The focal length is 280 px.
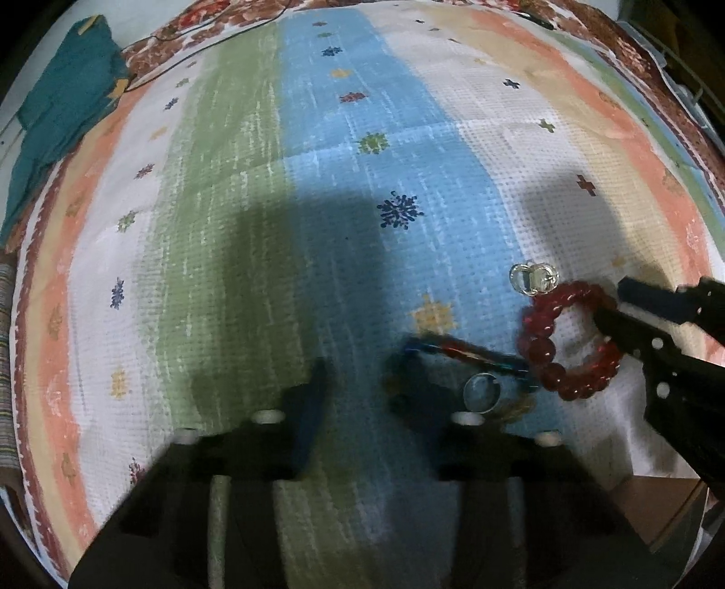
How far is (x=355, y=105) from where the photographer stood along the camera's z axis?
168 mm

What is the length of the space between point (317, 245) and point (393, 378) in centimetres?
7.4

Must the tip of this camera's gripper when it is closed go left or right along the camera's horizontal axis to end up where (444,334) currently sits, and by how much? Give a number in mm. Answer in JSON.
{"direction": "right", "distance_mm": 35}

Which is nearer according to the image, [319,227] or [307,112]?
[319,227]

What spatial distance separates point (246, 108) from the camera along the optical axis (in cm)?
17.7

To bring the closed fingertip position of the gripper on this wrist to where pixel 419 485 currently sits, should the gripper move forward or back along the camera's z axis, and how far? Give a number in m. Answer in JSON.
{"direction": "back", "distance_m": 0.030}

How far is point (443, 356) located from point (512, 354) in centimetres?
3.4

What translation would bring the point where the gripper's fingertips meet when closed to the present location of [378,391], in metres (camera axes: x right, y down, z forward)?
(0.005, 0.005, -0.016)

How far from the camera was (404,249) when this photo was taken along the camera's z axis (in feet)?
0.438

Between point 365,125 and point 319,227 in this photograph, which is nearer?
point 319,227

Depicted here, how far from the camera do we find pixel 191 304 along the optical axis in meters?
0.127

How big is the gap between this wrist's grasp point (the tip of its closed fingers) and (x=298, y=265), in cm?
6.1

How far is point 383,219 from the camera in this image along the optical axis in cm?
13.9

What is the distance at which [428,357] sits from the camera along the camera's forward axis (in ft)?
0.389

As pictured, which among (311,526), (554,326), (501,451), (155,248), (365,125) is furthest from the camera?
(365,125)

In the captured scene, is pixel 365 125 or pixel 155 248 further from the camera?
pixel 365 125

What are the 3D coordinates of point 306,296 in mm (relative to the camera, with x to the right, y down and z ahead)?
(-28, -1, 128)

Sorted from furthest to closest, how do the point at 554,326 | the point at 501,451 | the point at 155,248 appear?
the point at 155,248 → the point at 554,326 → the point at 501,451

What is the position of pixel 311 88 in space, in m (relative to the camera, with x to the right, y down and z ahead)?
(-0.046, -0.174, 0.179)

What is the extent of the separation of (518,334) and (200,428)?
160 millimetres

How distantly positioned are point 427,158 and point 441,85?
9.7cm

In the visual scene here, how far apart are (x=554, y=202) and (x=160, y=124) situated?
1.167ft

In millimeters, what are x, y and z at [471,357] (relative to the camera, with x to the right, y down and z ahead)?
(47, 26, 117)

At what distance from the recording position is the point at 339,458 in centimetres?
10.4

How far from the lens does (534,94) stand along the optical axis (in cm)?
16.9

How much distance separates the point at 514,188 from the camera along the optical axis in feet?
0.456

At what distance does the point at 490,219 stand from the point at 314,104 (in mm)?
154
